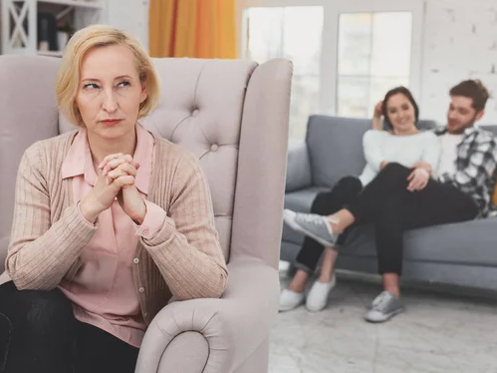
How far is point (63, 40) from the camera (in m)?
4.469
